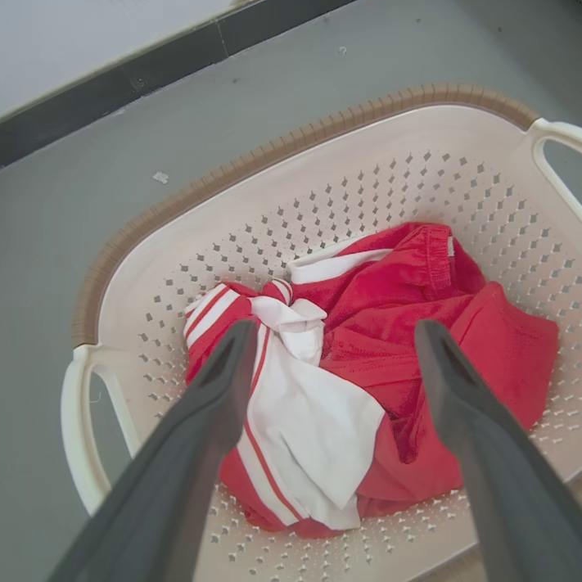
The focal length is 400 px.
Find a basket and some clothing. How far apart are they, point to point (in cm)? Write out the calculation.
Basket: pixel (428, 155), depth ≈ 28.0 cm
Clothing: pixel (395, 277), depth ≈ 31.7 cm
Offset in the image plane ≈ 8.8 cm
Depth offset = 31.7 − 28.0 = 3.7 cm
Straight-line distance = √(offset in the image plane² + depth offset²) = √(8.8² + 3.7²) = 9.5 cm
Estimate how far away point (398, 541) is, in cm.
21.0
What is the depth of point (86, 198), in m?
0.402
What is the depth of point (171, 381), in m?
0.255
